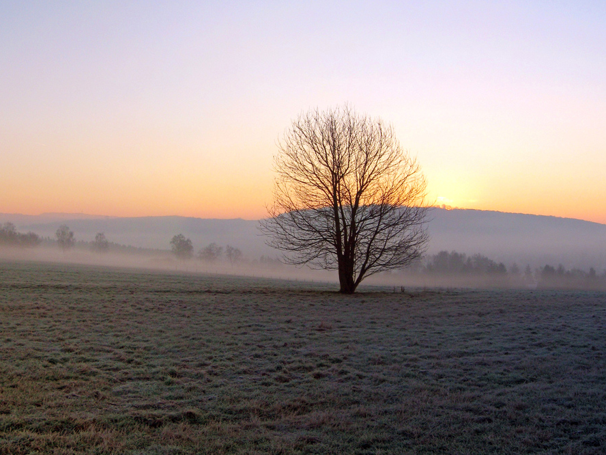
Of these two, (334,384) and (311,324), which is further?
(311,324)

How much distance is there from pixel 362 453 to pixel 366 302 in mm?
18326

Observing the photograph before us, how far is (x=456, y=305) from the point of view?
74.3 feet

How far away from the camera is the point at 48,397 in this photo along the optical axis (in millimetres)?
7693

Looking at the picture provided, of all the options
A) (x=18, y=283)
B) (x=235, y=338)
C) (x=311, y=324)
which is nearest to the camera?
(x=235, y=338)

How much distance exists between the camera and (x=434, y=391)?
8.61 metres

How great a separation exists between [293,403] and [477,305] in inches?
700

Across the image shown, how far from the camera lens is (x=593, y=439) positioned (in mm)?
6210

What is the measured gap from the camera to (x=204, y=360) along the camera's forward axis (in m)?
10.8

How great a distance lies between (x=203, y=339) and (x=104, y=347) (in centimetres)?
280

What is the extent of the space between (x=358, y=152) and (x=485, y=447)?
2430 cm

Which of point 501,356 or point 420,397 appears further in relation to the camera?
point 501,356

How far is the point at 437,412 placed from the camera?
7320 mm

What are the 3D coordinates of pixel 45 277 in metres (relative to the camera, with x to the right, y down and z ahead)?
(-19.38, 3.79, 32.10)

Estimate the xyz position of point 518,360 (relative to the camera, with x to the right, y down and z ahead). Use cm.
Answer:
(540, 334, 1096)

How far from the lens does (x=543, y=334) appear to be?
14.4 m

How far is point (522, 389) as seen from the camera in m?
8.61

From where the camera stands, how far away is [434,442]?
6.12m

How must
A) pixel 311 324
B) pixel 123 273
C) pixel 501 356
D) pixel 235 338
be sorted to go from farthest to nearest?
pixel 123 273
pixel 311 324
pixel 235 338
pixel 501 356

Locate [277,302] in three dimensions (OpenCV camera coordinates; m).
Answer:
(-1.36, 3.98, 22.90)

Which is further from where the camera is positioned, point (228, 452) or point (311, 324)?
point (311, 324)

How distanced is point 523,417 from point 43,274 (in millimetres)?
37184

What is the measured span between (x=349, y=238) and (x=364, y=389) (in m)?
20.1
